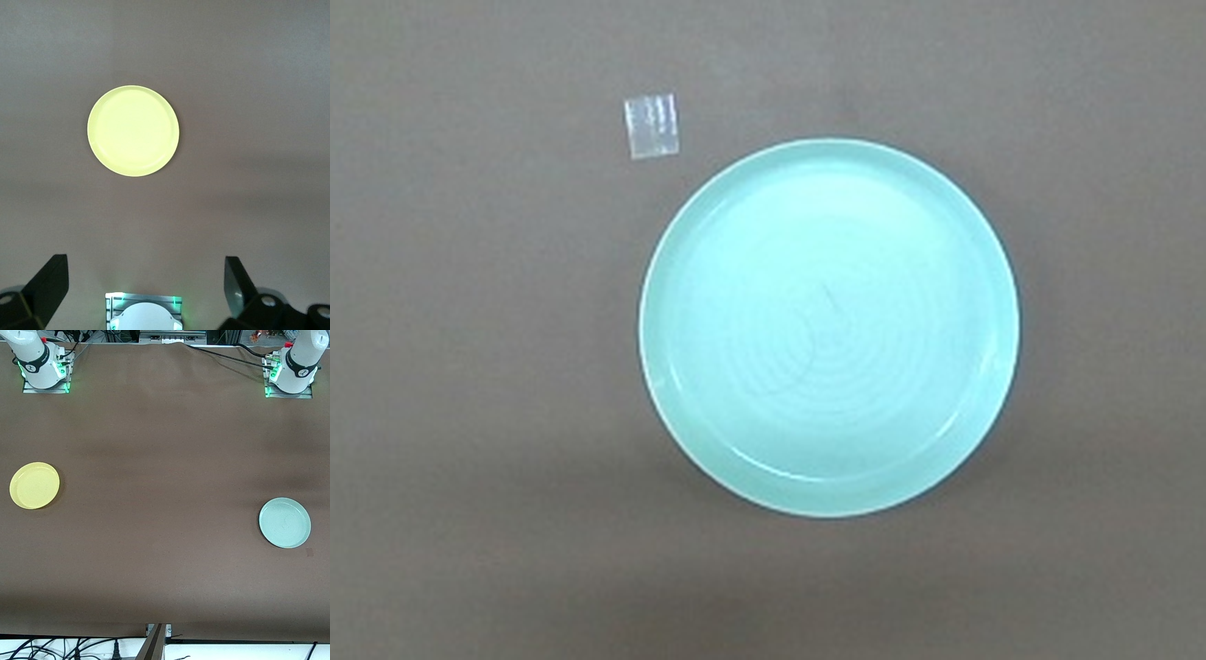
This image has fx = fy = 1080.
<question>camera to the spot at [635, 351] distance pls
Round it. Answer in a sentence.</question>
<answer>It's roughly 21 in from the lens.</answer>
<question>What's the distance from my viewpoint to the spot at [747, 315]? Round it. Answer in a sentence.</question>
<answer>I'd estimate 21 in.</answer>
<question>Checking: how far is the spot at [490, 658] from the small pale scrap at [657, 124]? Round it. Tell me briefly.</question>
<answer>11 in or so.</answer>
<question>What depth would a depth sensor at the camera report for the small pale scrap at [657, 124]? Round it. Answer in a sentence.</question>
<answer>It's 21 in away.</answer>
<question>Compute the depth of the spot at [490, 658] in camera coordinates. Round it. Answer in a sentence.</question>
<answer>That's 22 in.</answer>
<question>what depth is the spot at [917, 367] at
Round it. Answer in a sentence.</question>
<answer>The spot at [917, 367] sits about 21 in away.</answer>
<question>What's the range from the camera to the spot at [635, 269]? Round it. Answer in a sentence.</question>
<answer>The spot at [635, 269] sits about 21 in away.</answer>
